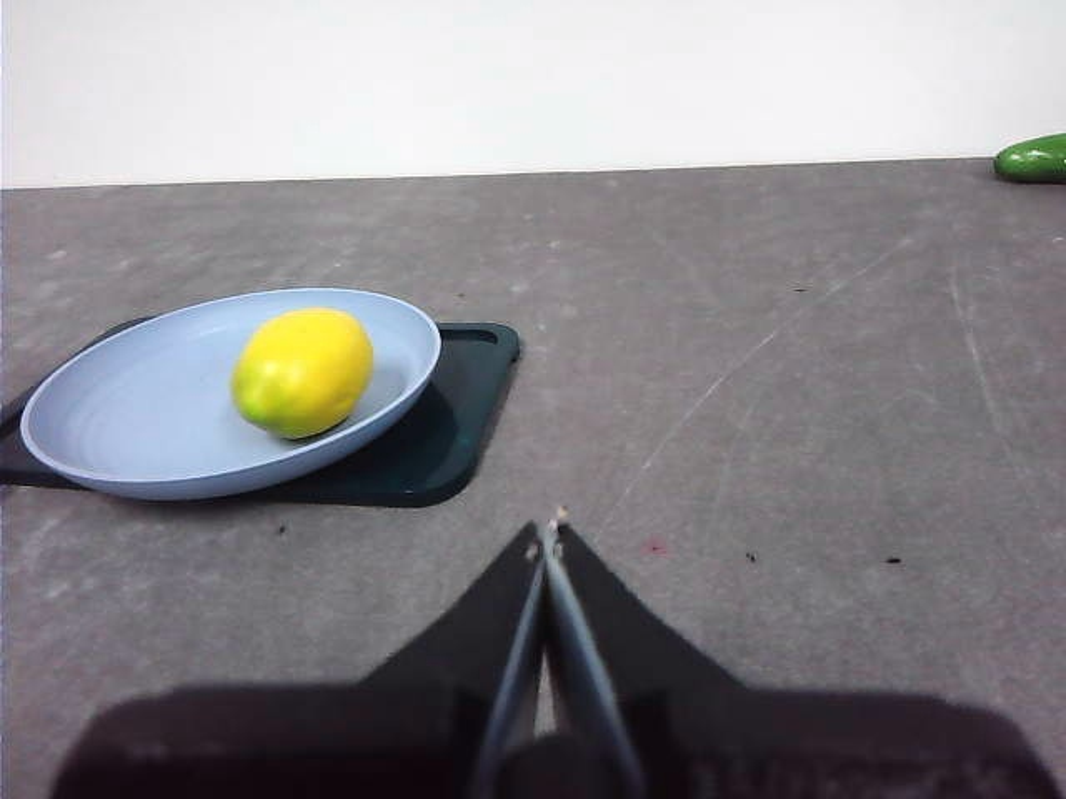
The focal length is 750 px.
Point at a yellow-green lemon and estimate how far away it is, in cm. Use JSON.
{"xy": [302, 372], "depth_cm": 33.9}
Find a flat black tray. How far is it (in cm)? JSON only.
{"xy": [452, 418], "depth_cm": 38.3}
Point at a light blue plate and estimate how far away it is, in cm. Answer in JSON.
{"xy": [117, 418], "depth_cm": 39.0}
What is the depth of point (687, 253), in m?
0.562
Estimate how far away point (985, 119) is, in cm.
68.7
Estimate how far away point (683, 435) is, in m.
0.367
